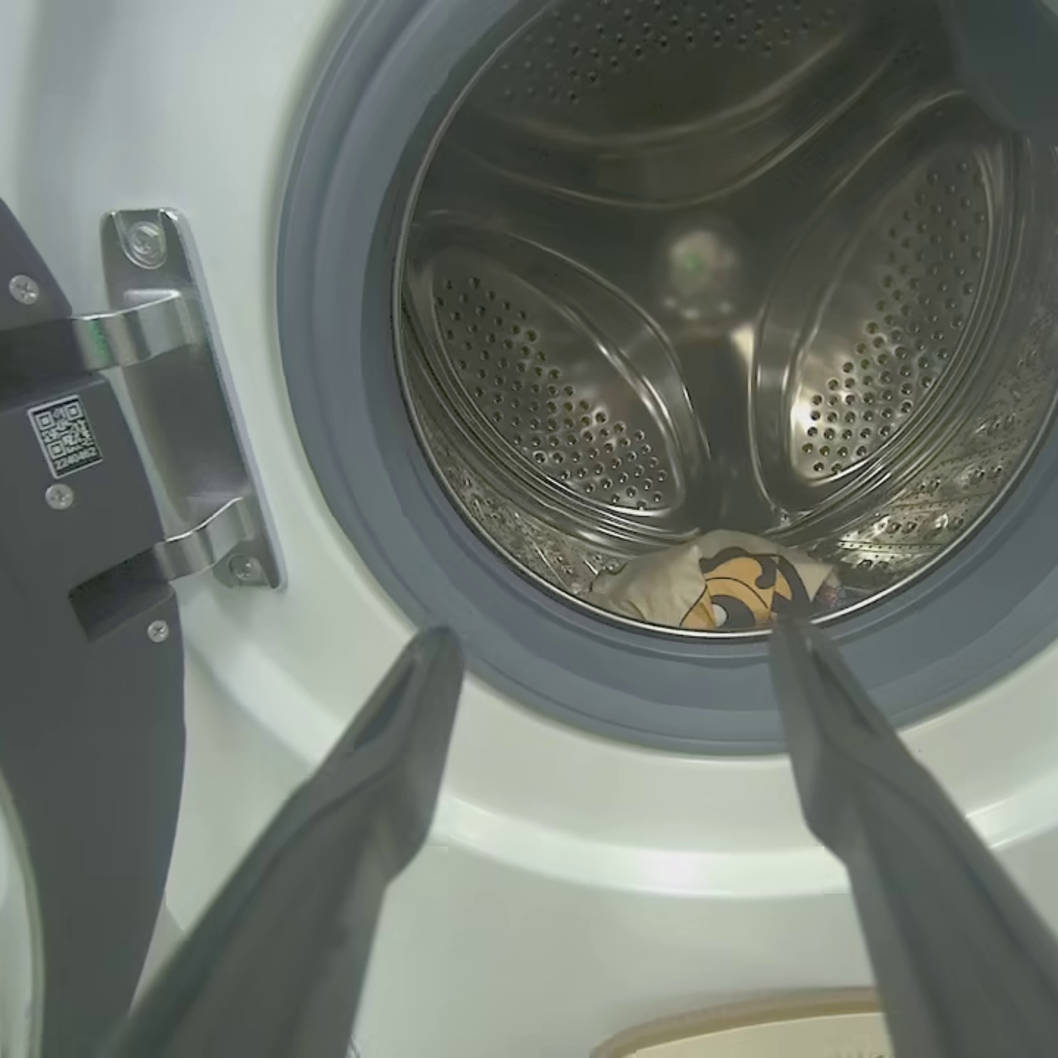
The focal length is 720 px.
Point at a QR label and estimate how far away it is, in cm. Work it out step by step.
Pixel: (58, 420)
Endpoints: (52, 402), (78, 469)
Apparent size = sqrt((78 - 52)^2 + (469 - 402)^2) = 72 px
Real size: about 1.9 cm
Distance from the camera = focal length * real size / apparent size = 720 * 1.9 / 72 = 19.0 cm
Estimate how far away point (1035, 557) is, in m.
0.288
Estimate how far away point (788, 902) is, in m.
0.346
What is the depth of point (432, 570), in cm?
28.2
